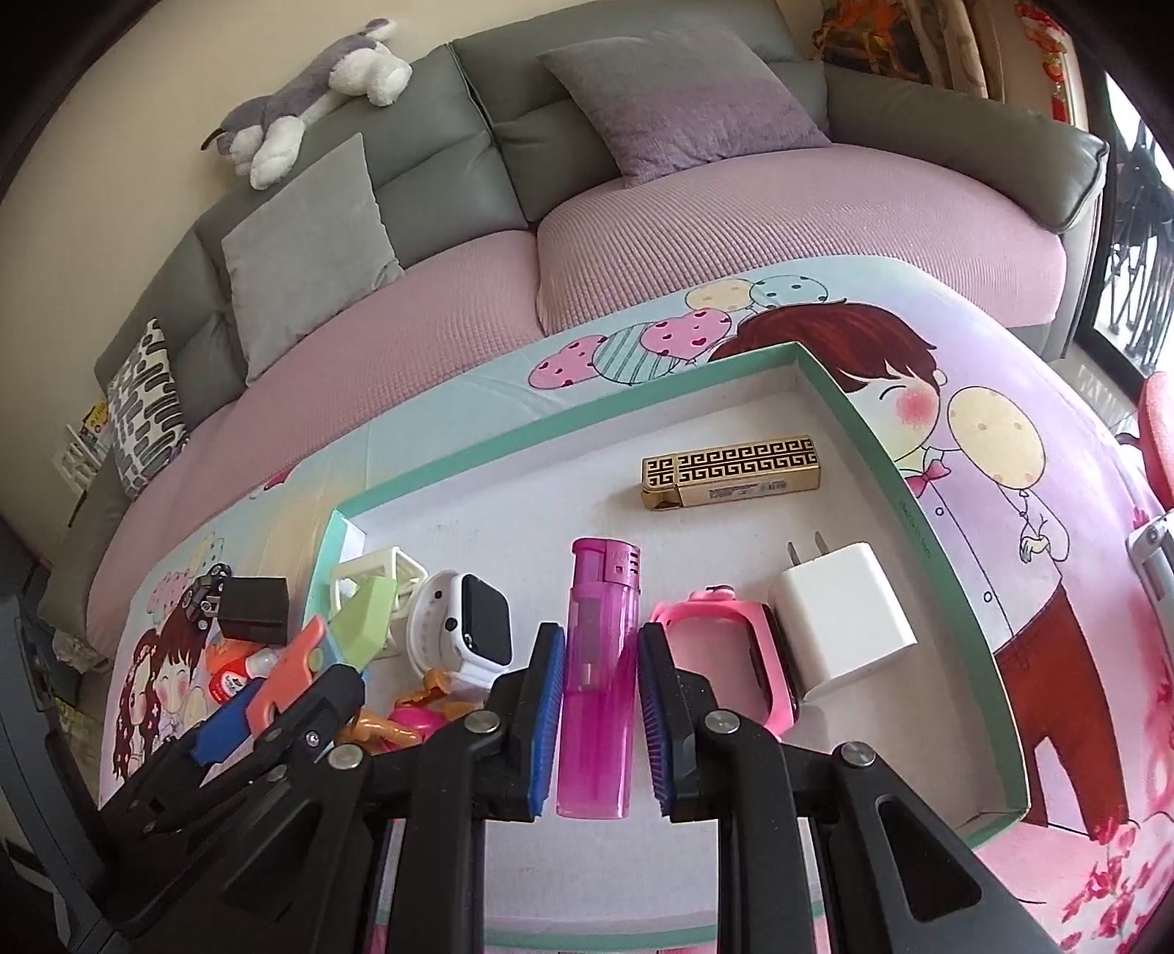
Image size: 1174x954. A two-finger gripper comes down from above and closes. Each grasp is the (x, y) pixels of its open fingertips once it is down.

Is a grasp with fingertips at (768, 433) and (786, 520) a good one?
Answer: Yes

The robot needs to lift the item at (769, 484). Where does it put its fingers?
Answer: [[729, 436], [739, 529]]

